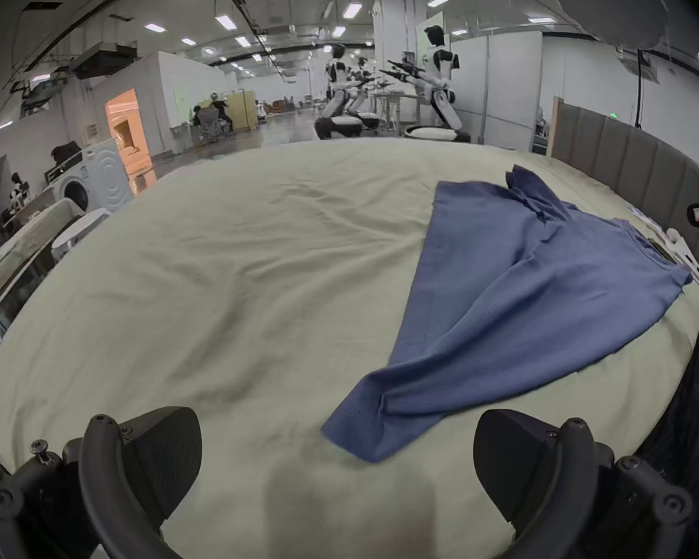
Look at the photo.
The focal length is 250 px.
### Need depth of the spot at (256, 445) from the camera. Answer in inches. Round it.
5

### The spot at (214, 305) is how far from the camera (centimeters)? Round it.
21

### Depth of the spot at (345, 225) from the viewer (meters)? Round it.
0.31

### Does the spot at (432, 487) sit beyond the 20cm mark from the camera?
no

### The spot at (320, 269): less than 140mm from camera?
no

